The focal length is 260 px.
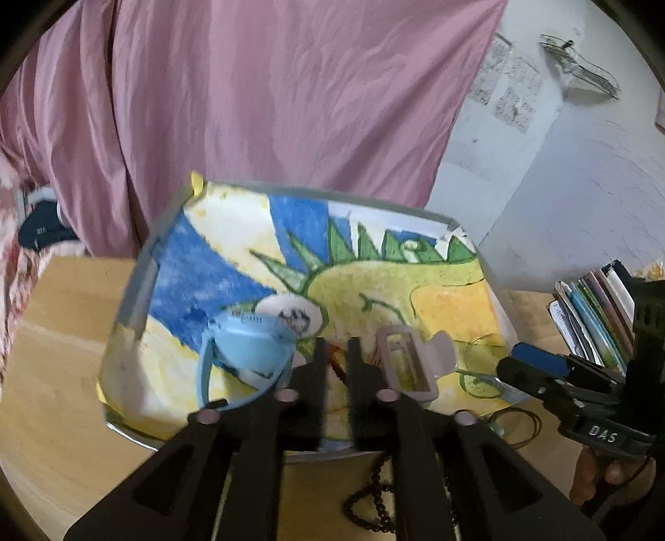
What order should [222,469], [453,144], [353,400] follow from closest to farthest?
[222,469], [353,400], [453,144]

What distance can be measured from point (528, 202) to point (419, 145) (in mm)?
586

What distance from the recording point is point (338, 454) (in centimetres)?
11.6

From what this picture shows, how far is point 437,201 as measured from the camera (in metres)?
0.873

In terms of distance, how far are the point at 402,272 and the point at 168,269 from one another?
0.756 ft

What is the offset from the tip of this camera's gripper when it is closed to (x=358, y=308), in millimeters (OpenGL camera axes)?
(22, 10, -91)

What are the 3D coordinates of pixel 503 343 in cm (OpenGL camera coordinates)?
(19.0, -7.1, -23.4)

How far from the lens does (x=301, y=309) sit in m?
0.206

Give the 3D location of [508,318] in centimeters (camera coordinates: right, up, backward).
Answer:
(19.7, -4.3, -23.7)

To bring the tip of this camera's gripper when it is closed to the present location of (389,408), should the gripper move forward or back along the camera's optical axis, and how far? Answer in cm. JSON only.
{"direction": "back", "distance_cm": 6.1}

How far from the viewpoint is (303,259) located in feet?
0.807

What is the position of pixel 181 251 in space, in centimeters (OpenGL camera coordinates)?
(-13.8, 2.6, -20.1)

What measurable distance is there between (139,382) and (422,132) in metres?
0.779

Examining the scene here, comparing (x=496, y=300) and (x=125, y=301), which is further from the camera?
(x=496, y=300)

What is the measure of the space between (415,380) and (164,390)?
167 millimetres

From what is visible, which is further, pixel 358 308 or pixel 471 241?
pixel 471 241

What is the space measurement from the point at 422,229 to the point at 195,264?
0.272m

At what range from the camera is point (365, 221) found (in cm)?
30.1

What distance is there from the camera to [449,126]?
1.868ft

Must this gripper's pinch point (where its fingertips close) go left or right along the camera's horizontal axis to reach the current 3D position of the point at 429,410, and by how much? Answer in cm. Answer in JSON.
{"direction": "right", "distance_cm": 3.2}

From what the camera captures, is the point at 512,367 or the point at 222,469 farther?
the point at 512,367

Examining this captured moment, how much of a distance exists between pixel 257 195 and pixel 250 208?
17 mm

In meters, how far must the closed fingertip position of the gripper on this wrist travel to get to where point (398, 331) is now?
0.066

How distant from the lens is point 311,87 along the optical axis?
0.492m

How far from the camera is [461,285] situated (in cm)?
27.6

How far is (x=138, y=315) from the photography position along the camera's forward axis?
0.141m

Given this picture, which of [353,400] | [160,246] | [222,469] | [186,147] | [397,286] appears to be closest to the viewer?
[222,469]
